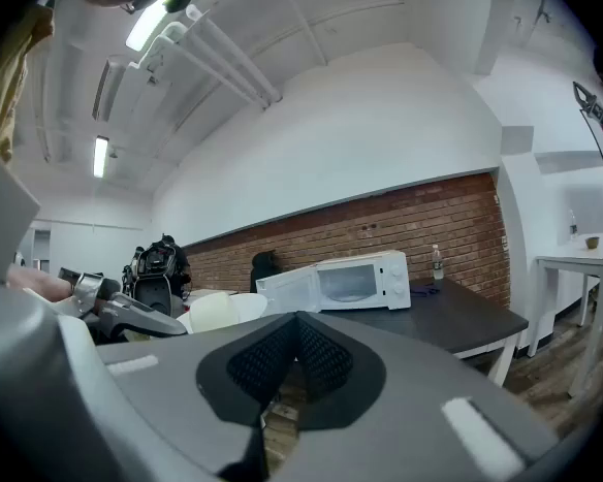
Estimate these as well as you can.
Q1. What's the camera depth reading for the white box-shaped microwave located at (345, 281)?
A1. That's 38.1 inches.

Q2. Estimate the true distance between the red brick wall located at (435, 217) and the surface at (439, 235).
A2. Looks like 5.4 inches.

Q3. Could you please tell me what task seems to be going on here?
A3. Possibly placing something in the microwave.

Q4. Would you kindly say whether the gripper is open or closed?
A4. The gripper appears to be closed, with its dark fingertips meeting in the middle.

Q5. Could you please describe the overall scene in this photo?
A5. This is a wide-angle view of an indoor room with white walls, a strip of brick along the lower wall, and pipes and long lights on the ceiling. A white microwave with its door open sits on a dark table near a clear bottle, with a pale, rounded object to its left. Grey gripper parts fill the foreground, and a white table stands at the right.

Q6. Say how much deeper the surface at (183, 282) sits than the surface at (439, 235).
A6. The gap is 16.7 inches.

